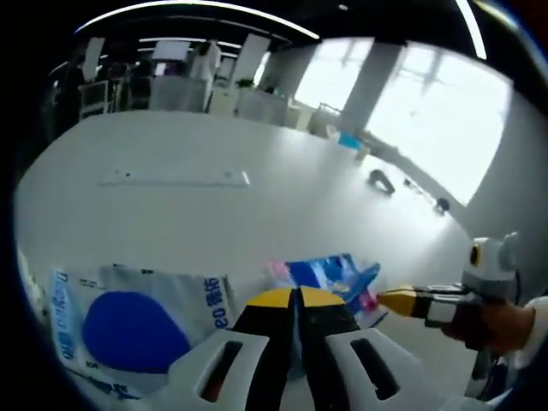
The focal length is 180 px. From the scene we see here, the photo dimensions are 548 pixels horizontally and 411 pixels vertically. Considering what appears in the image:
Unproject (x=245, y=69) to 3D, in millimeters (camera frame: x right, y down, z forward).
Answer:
(-1232, -3856, 3822)

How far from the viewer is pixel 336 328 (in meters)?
0.065

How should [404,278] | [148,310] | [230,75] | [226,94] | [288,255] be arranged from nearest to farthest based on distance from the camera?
[148,310], [288,255], [404,278], [226,94], [230,75]

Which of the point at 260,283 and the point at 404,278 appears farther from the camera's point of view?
the point at 404,278

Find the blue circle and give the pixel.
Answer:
(141,316)

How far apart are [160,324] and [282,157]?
487mm

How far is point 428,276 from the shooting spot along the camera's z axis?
0.296 m

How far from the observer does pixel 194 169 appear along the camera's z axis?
12.21 inches

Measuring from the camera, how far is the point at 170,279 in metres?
0.135

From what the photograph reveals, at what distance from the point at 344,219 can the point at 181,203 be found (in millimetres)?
295

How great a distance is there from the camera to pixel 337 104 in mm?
2714

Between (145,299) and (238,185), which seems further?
(238,185)

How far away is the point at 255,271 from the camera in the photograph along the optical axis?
0.195 meters

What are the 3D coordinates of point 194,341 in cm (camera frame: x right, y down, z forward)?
(-7.7, 10.6, 10.4)

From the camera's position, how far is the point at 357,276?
18.9 centimetres

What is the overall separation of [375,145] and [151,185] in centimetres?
254.4

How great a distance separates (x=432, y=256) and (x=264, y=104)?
141.2 centimetres

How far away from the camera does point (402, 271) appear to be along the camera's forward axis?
28.3 centimetres
